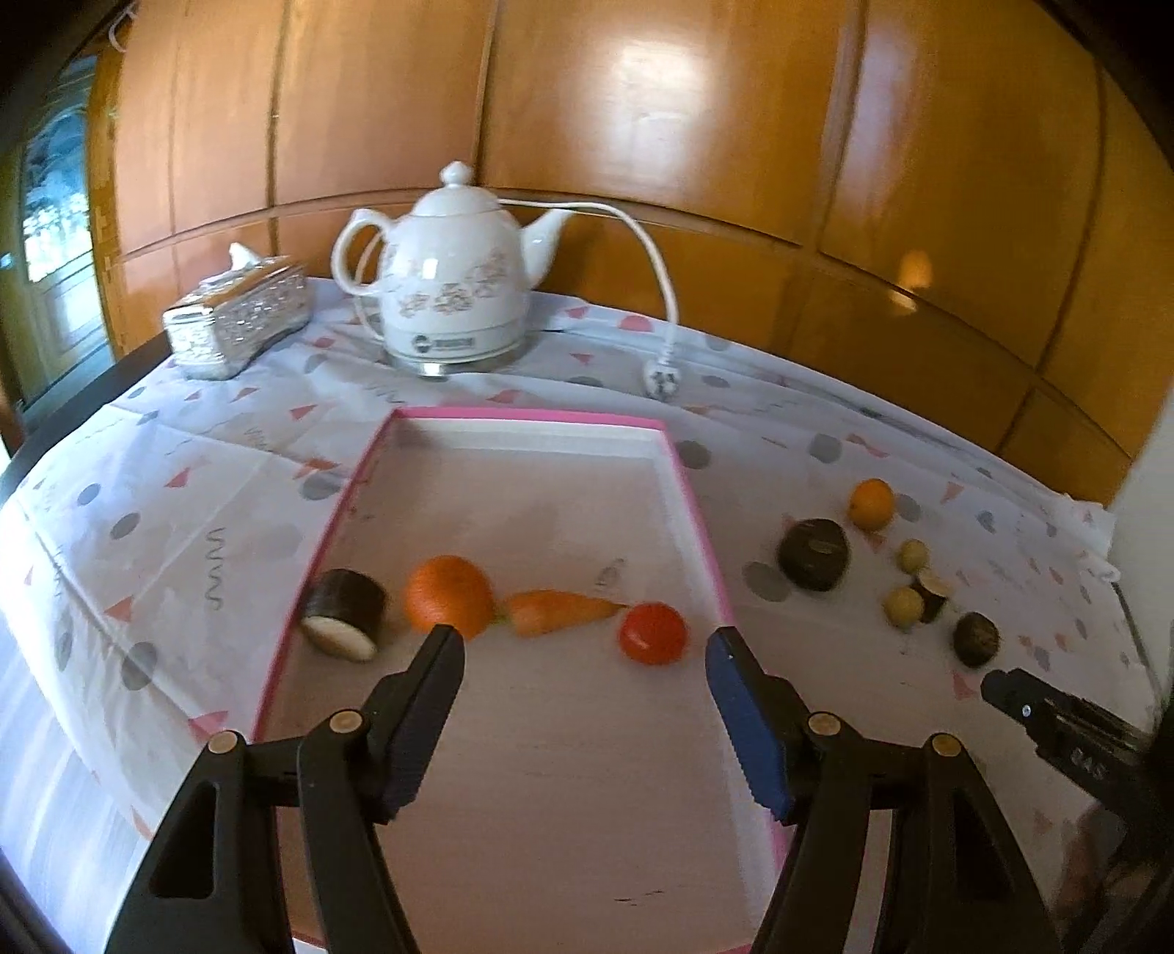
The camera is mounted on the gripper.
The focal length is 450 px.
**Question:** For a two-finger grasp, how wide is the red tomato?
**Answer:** 1.2 inches

